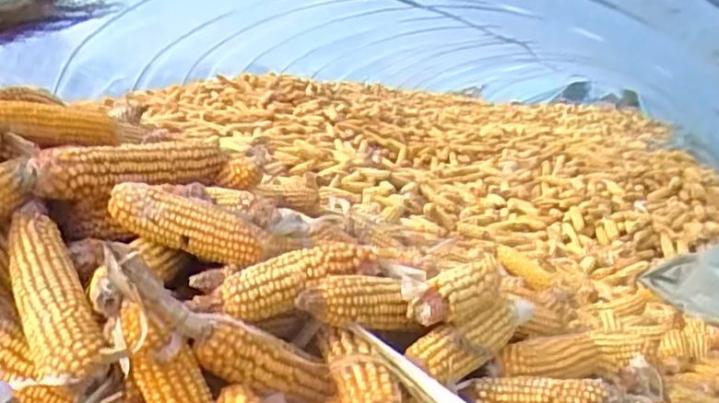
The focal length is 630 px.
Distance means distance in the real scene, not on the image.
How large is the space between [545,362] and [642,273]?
7.611ft

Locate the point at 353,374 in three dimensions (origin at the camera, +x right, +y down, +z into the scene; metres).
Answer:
(-0.005, 0.134, 0.488)

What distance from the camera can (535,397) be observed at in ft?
1.786

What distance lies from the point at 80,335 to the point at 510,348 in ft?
1.263

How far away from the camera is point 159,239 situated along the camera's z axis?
1.828ft

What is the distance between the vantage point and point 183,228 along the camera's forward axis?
1.804 ft

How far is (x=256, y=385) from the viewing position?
505 mm

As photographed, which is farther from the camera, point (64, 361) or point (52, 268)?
point (52, 268)

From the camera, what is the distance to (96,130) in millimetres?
650

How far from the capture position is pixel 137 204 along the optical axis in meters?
0.545

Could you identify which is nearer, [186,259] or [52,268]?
[52,268]

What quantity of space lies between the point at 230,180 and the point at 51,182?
184 millimetres

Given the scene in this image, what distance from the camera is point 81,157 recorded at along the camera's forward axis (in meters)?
0.575

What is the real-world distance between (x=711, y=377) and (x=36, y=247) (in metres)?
0.996

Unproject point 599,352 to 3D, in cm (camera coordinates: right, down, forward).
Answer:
(26.1, 16.5, 68.5)

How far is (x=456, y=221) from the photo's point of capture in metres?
2.877

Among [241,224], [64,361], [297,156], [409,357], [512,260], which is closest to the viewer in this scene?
[64,361]

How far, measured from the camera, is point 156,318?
459mm

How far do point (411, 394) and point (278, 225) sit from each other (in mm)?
214

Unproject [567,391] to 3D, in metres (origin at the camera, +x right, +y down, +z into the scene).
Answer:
(0.183, 0.168, 0.556)

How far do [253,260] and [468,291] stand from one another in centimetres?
19.4

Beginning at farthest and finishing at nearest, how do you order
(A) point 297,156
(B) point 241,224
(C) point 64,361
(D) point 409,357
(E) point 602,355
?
(A) point 297,156 → (E) point 602,355 → (B) point 241,224 → (D) point 409,357 → (C) point 64,361

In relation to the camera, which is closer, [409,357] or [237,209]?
[409,357]
